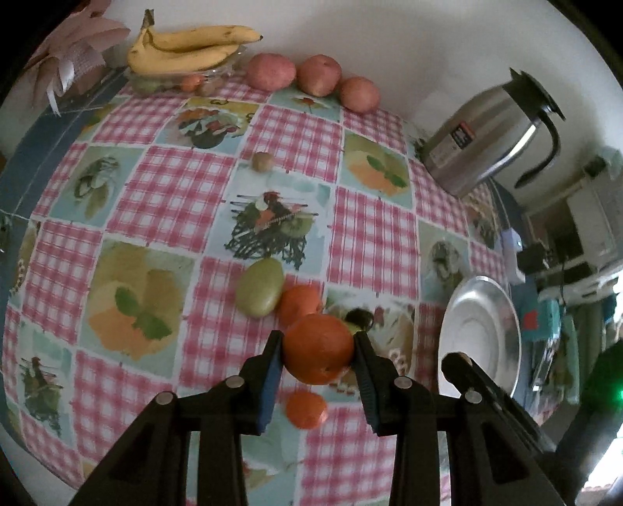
What is the Euclidean distance between pixel (132, 283) and pixel (317, 461) in cm? Roughly is fine.
Pixel (317, 461) lies at a distance from pixel (132, 283) of about 25 centimetres.
What is the distance between the camera and pixel (505, 278) in cm? Roughly is fine.
In camera coordinates, pixel (505, 278) has a depth of 37 centimetres.
As seen in the photo, which lies farther from the camera: pixel (246, 380) or pixel (256, 448)?
Of pixel (246, 380) and pixel (256, 448), the camera is farther from pixel (256, 448).
Give an estimate of the distance between pixel (256, 448) and pixel (246, 380). Answer in cm. Roughly is fine.
The segment joining pixel (256, 448) and pixel (246, 380) has a length of 16 centimetres.
What distance is pixel (438, 381) from the camera at in cm? Roughly is fine.
Looking through the camera, pixel (438, 381) is about 22 centimetres away.
